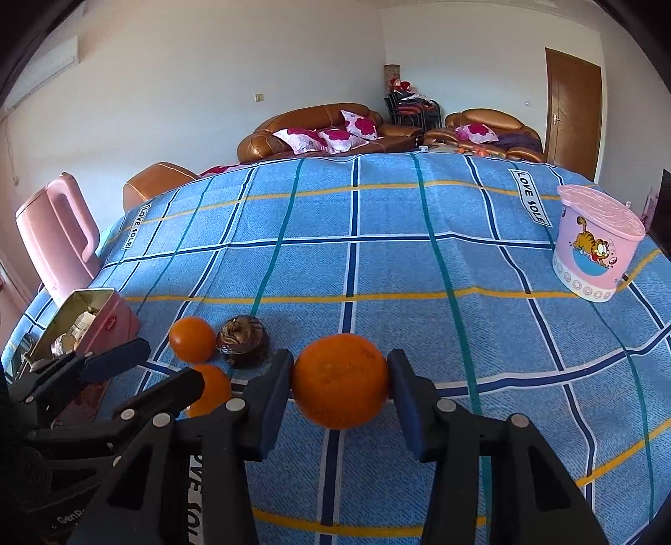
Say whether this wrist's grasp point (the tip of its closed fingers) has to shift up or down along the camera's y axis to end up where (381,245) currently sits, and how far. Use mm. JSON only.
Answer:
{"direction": "up", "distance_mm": 78}

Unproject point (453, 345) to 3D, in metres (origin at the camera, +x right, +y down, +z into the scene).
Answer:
(0.074, 0.037, 0.152)

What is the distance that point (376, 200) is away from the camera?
27.9cm

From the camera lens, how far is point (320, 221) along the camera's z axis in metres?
0.276

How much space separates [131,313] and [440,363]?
0.276 metres

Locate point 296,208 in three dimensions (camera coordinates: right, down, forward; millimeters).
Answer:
(-49, -95, 292)

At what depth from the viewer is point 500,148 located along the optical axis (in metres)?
2.176

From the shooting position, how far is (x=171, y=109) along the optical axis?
1463mm

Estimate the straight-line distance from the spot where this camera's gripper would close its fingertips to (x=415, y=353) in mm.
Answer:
53

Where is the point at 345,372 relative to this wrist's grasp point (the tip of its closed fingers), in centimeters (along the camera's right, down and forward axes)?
(0.2, -0.2, -2.9)

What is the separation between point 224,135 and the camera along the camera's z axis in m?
1.977

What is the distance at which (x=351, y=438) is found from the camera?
0.393 ft

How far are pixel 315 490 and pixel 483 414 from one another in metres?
0.098

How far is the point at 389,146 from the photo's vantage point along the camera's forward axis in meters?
2.387

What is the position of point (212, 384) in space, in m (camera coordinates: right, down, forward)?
(-0.072, 0.055, 0.128)

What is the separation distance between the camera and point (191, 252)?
0.281 m

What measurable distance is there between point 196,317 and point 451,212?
26.6cm

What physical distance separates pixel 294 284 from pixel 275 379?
0.434 feet

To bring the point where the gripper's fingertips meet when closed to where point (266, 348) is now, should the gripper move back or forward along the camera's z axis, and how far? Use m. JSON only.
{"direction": "forward", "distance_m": 0.036}

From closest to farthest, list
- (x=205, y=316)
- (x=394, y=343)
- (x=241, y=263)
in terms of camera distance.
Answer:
1. (x=394, y=343)
2. (x=205, y=316)
3. (x=241, y=263)

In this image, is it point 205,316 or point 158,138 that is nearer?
point 205,316

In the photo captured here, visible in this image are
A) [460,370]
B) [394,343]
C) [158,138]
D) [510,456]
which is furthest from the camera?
[158,138]

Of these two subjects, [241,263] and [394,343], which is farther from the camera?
[241,263]

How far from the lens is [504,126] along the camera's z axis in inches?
90.34

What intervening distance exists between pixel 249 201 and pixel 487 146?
2996 mm

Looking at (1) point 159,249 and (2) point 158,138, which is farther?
(2) point 158,138

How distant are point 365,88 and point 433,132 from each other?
129.6cm
